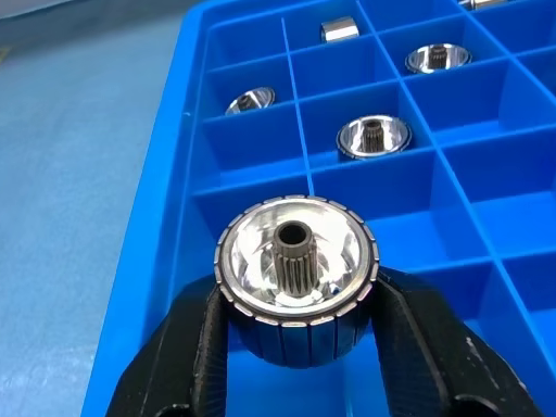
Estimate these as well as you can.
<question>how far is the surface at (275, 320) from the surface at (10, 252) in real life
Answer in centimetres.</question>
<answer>~21.1 cm</answer>
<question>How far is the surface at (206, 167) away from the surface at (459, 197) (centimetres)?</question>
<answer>~11.3 cm</answer>
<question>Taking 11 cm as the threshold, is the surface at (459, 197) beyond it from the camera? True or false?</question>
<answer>true</answer>
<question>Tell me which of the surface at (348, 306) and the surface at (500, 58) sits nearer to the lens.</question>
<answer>the surface at (348, 306)</answer>
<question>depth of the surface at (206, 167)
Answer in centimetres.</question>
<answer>~20.7 cm</answer>
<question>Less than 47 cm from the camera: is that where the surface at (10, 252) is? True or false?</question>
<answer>true</answer>
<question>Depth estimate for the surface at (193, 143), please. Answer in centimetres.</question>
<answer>~19.5 cm</answer>
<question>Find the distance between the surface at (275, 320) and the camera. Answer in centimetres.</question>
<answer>~8.8 cm</answer>
